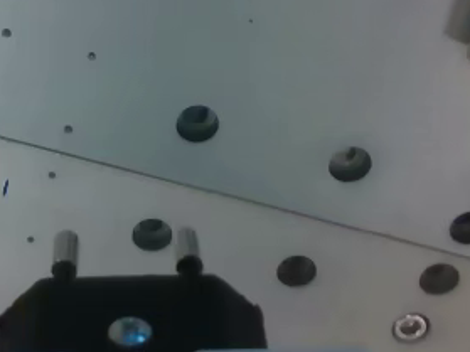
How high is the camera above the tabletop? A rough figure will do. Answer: 38 cm.
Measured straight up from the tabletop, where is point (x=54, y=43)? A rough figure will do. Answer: 0 cm.
